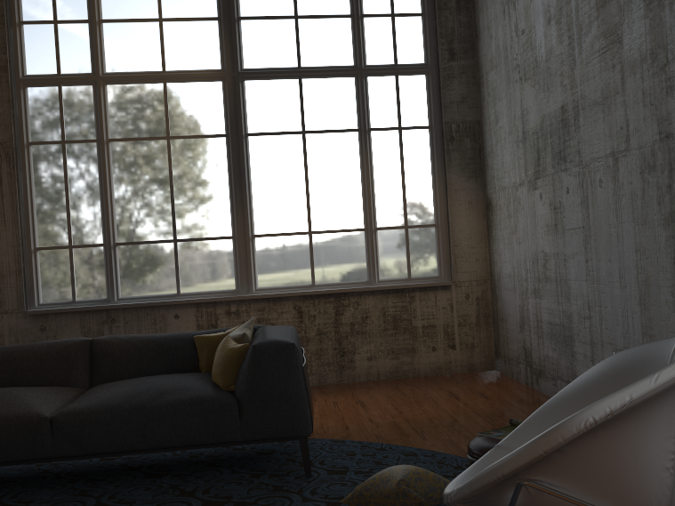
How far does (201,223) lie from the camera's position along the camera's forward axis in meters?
8.07

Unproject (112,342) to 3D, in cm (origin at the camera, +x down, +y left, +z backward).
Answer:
(62, 155, -555)

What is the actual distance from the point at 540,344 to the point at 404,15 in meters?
3.76

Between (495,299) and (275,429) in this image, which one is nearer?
(275,429)

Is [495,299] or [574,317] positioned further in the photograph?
[495,299]

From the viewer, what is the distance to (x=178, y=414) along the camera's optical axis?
4.63 meters

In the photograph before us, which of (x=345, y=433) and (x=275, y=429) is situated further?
(x=345, y=433)

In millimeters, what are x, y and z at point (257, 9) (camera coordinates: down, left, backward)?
(-2490, 814, -8144)

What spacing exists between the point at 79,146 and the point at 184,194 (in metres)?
1.12

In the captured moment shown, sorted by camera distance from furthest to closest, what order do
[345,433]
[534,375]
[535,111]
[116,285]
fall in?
[116,285], [534,375], [535,111], [345,433]

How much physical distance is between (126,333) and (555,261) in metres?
4.24

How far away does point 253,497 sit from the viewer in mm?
4377

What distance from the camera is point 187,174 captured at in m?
8.06

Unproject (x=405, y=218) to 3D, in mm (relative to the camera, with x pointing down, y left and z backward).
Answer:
(-364, -719, -8242)

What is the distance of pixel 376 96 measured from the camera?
324 inches

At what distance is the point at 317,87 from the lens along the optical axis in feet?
26.9

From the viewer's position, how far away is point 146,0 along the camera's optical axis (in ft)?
26.4

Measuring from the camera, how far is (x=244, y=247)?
8.09 m

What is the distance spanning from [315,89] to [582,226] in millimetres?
3535

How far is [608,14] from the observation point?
5073 mm

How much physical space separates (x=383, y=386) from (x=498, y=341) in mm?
1314

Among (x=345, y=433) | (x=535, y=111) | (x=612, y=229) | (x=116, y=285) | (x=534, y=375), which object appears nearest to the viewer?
(x=612, y=229)

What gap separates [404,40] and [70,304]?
170 inches
